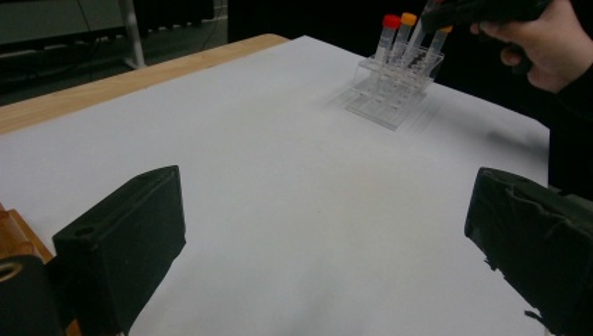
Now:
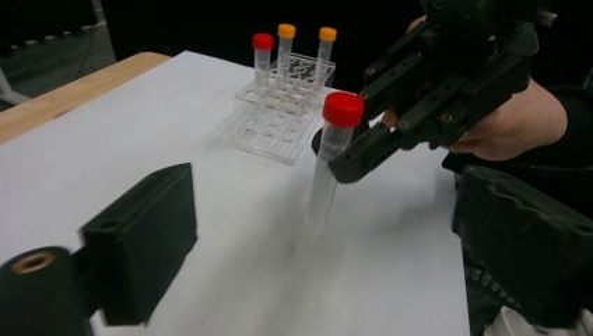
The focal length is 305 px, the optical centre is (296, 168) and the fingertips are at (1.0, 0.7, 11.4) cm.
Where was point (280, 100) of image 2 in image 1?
[396, 71]
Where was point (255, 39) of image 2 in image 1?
[386, 18]
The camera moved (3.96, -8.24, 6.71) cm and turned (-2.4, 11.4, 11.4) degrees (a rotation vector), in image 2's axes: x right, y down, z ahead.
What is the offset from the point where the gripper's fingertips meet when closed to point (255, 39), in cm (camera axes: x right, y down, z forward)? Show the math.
Match in image 1: (386, 18)
Lens distortion: small
Corrected for the turn = (386, 18) rotated by (2.4, -11.4, -11.4) degrees = (293, -3)
Parallax in y = -3 - 39 = -42 px
Pixels from centre = -3 - 168 = -171 px
Depth = (focal length * move down - pixels from centre * move ahead) / parallax = (305 * (-8.24) - (-171) * 6.71) / (-42) = (-2513.2 - (-1147.41)) / (-42) = -1365.79 / (-42) = 32.5 cm
Right of the camera = (x - centre x) * depth / focal length = (255 - 296) * 32.5 / 305 = -4.4 cm
Down from the camera = (y - centre y) * depth / focal length = (39 - 168) * 32.5 / 305 = -13.7 cm
From the fingertips = (right, down, depth) - fingertips = (-4.4, -13.7, 32.5) - (1.0, 0.7, 11.4) = (-5.4, -14.4, 21.1) cm
Between the fingers? no
